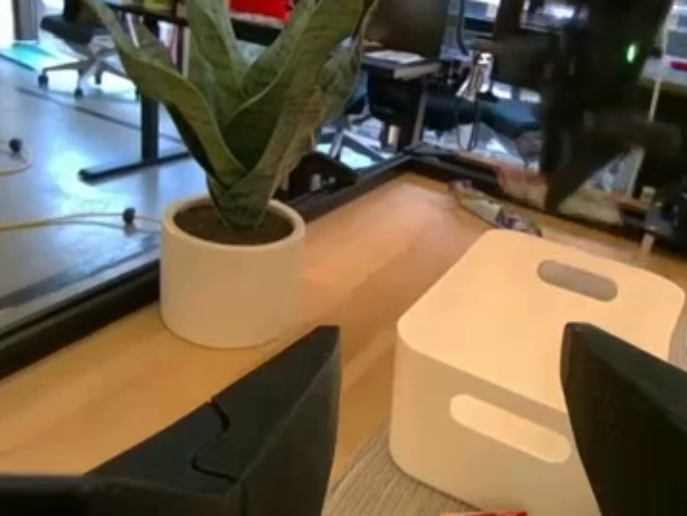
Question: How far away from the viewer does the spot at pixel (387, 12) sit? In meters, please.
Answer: ~2.356 meters.

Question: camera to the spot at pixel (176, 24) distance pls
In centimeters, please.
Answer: ~224.3 centimeters.

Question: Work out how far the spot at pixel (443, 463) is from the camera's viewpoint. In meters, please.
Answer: ~0.317 meters.

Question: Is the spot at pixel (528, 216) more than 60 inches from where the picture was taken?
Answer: No.

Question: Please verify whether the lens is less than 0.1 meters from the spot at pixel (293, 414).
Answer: Yes.

